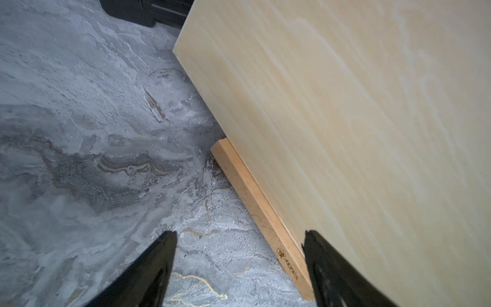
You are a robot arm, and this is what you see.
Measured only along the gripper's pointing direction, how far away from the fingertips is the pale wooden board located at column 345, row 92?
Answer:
~0.070 metres
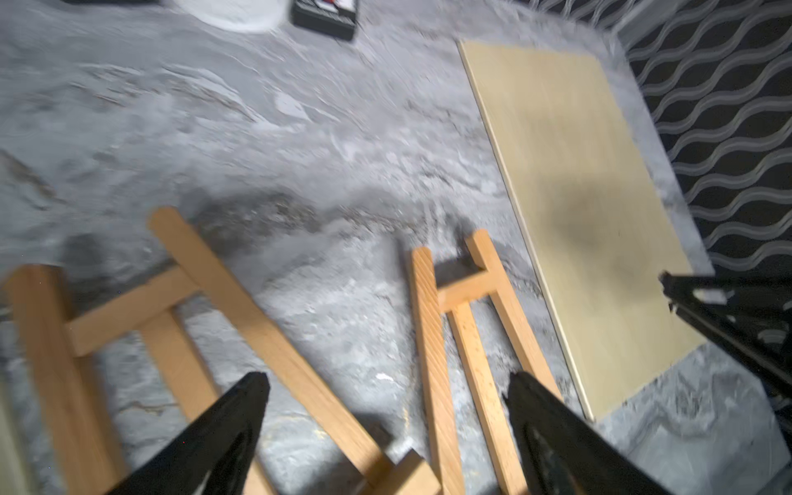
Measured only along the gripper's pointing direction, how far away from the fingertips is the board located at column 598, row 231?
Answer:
~0.276 metres
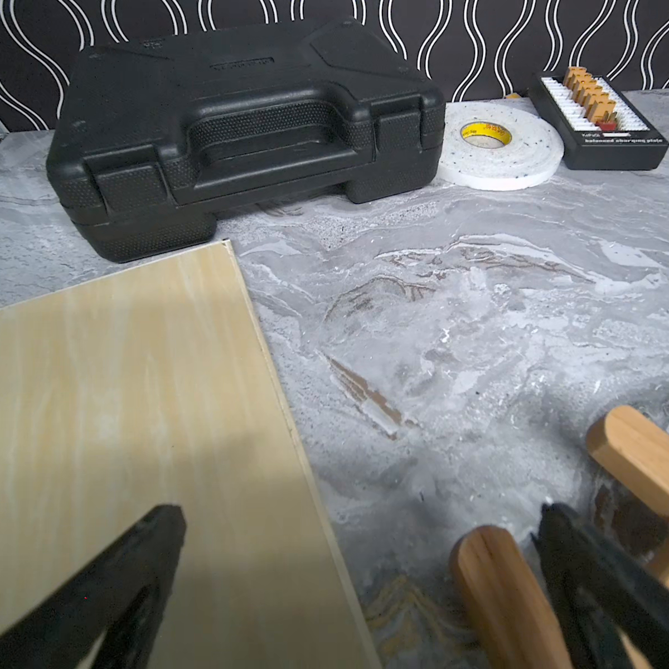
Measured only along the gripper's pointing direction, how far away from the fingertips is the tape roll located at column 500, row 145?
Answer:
~0.284 metres
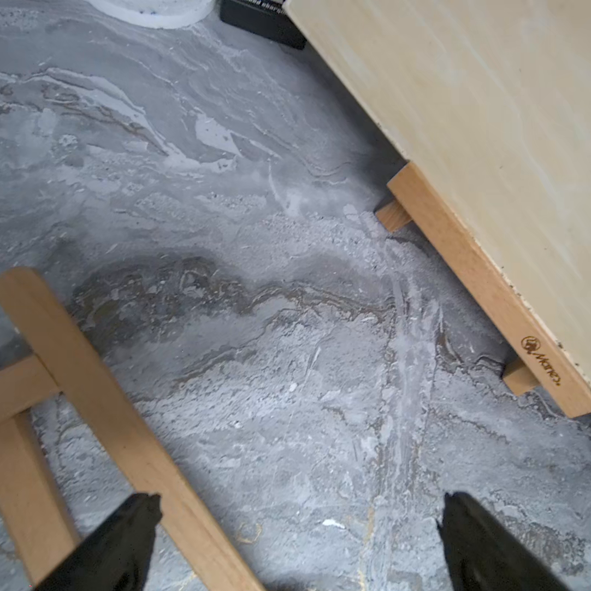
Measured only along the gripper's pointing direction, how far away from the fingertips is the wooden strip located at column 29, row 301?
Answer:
~0.086 metres
